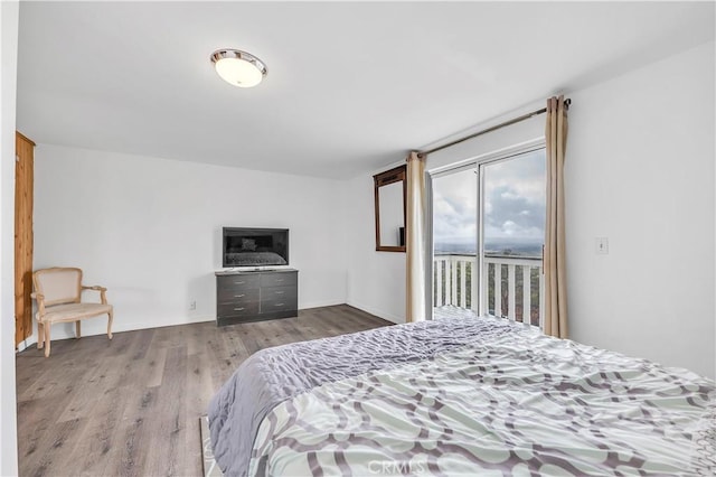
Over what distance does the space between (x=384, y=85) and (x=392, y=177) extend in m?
2.14

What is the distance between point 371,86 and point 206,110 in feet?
4.86

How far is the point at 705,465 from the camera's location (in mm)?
721

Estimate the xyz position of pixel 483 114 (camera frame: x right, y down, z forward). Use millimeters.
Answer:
(1141, -1121, 2668)

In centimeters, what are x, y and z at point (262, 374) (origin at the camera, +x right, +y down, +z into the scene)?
(-40, 57, 124)

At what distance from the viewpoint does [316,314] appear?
4887mm

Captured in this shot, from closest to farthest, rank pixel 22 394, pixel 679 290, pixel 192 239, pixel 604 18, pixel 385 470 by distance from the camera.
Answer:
pixel 385 470, pixel 604 18, pixel 679 290, pixel 22 394, pixel 192 239

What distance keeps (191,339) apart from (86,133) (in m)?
2.56

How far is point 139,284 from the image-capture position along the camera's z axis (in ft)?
13.2

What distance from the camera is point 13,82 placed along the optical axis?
1124 millimetres

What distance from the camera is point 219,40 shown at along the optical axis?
168 centimetres

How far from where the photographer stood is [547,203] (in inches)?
92.4

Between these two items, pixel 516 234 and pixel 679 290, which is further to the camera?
pixel 516 234

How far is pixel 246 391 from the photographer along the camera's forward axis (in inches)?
48.9

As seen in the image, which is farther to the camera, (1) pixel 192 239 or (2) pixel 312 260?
(2) pixel 312 260

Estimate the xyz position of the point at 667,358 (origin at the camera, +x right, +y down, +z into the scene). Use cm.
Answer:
(194, 76, 185)

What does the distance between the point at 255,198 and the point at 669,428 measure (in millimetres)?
4900

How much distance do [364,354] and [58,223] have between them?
4.35 m

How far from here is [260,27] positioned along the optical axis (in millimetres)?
1570

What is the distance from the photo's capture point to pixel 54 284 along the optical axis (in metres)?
3.38

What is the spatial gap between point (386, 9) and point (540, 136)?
5.86 feet

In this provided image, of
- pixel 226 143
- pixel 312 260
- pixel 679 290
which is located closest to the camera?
pixel 679 290
